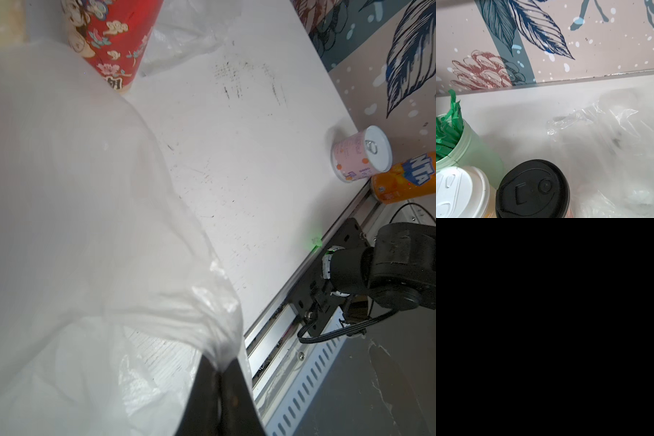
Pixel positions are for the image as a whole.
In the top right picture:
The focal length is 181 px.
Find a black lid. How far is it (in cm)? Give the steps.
Location: (533, 200)
Edges: (495, 202), (569, 199)
Size in the image = sqrt((569 - 495)^2 + (202 - 199)^2) = 74 px
Physical size ≈ 8.3 cm
Depth = focal length * physical size / size in the image = 181 * 8.3 / 74 = 20.3 cm
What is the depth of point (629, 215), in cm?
34.0
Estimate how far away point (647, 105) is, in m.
0.472
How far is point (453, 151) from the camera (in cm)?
29.2
